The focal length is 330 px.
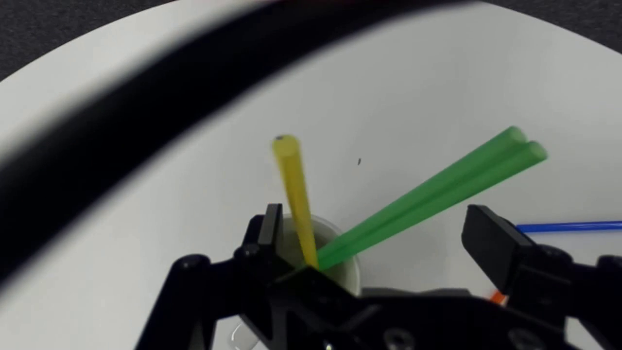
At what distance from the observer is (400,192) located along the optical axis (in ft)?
1.108

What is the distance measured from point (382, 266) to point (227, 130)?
0.721 feet

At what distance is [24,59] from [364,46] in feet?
5.343

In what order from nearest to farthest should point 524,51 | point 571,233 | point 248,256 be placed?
point 248,256
point 571,233
point 524,51

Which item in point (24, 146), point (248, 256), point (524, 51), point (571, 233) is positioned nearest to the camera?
point (248, 256)

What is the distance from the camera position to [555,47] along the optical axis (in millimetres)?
354

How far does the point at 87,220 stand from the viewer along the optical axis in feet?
1.204

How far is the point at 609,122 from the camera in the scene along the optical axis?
0.331 meters

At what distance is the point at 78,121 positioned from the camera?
397mm

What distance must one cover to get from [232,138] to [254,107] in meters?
0.043

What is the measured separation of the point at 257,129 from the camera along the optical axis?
14.57 inches

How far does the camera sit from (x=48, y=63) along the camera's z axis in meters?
0.421

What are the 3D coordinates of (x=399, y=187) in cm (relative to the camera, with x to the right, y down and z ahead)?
(9.5, 1.4, 33.9)

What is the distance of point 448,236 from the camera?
323 mm

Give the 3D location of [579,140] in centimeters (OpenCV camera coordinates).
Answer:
(27.2, -3.4, 33.0)

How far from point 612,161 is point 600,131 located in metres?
0.032

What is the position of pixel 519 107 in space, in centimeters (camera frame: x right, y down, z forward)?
(22.1, -6.9, 34.4)

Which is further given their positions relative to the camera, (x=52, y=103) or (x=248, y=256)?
(x=52, y=103)

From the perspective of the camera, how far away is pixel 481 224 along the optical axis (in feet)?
0.473

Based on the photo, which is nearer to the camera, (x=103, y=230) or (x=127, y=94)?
(x=103, y=230)

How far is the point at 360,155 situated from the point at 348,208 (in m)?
0.058

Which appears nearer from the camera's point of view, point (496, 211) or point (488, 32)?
point (496, 211)

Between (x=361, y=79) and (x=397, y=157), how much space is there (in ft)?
0.316
